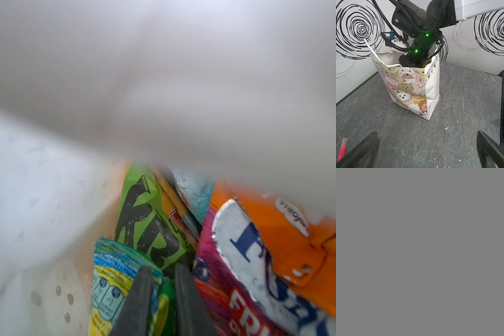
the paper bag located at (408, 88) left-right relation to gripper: left
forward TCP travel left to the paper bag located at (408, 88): 22.7 cm
